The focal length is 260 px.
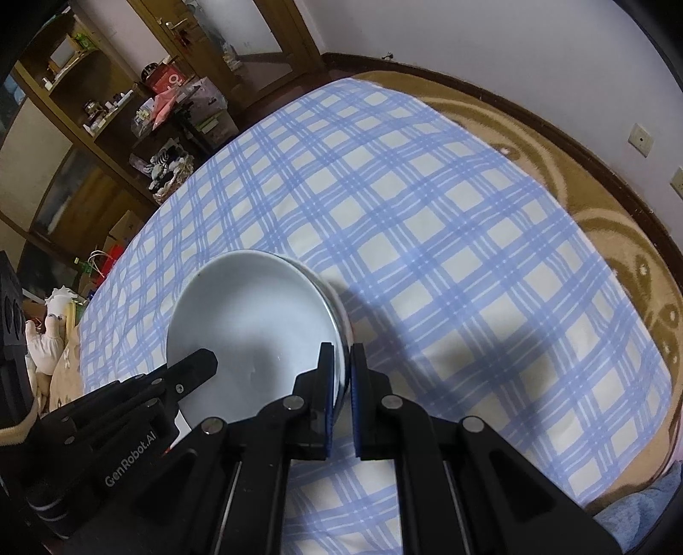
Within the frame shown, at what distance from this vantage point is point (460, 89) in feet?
2.915

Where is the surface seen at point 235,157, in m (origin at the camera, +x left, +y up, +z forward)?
(0.177, 0.212, 0.382)

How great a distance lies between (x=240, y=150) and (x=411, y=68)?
1262 mm

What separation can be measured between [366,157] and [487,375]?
25.0cm

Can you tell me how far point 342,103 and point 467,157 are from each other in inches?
8.89

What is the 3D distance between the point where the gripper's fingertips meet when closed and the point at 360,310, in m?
0.085

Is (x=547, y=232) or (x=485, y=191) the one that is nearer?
(x=547, y=232)

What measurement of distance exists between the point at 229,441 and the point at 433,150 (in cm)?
30.6

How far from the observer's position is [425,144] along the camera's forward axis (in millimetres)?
261

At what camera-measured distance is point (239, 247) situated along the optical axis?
29.7 centimetres

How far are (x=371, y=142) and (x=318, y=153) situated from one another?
2.74 inches

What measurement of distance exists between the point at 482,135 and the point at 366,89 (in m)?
0.220

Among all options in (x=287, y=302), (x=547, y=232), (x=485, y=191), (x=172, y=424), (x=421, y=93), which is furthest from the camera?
(x=421, y=93)

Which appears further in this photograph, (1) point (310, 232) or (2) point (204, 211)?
(2) point (204, 211)

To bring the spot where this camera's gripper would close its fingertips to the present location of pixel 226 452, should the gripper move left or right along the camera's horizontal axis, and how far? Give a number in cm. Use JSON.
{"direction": "left", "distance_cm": 3.5}

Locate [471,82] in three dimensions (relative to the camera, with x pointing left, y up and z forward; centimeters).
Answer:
(-58.6, 90.1, 81.3)

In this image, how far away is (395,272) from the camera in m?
0.215

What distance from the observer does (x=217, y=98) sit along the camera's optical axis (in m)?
1.119

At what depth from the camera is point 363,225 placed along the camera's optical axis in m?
0.243

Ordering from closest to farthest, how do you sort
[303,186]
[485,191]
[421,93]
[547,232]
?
[547,232] < [485,191] < [303,186] < [421,93]

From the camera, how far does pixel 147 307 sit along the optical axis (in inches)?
12.74

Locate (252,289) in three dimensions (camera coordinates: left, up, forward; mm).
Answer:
(51, -4, 148)

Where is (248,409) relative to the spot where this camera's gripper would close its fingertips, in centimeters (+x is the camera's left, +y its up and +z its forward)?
(6.0, -4.4, 1.8)

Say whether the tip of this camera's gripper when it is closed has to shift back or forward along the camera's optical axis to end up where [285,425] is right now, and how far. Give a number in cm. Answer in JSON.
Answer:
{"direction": "back", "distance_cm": 6.1}

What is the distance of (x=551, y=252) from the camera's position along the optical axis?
0.570 feet

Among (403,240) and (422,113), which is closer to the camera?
(403,240)

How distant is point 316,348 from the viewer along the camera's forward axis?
148 millimetres
